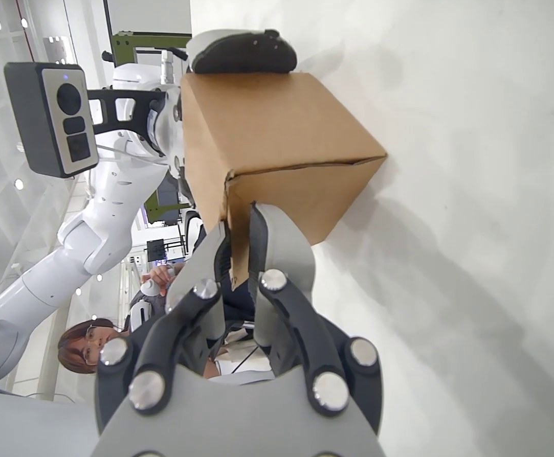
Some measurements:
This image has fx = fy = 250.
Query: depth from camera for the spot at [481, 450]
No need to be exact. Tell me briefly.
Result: The spot at [481, 450] lies at roughly 0.10 metres from the camera.
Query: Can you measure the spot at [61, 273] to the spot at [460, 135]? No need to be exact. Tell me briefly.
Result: The spot at [61, 273] and the spot at [460, 135] are 0.57 metres apart.
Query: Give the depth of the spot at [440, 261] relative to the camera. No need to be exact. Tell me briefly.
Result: The spot at [440, 261] has a depth from the camera of 0.10 metres.
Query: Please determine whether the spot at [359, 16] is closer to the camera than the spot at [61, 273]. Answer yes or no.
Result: Yes.
